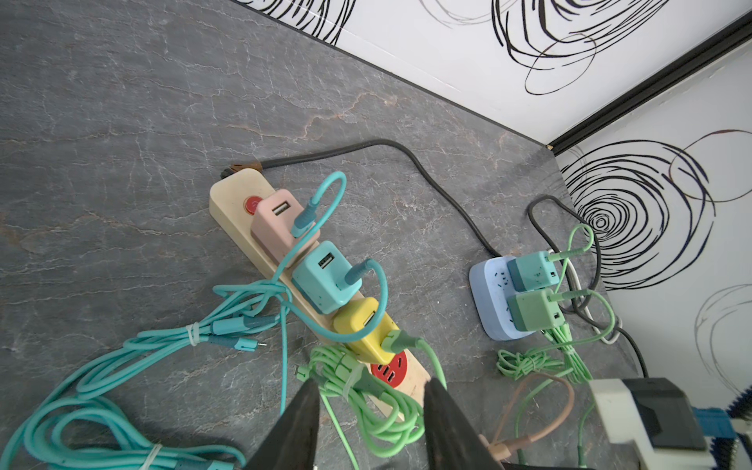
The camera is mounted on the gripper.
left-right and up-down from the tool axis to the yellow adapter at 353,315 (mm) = left: 13; down: 34
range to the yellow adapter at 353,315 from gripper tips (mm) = 81
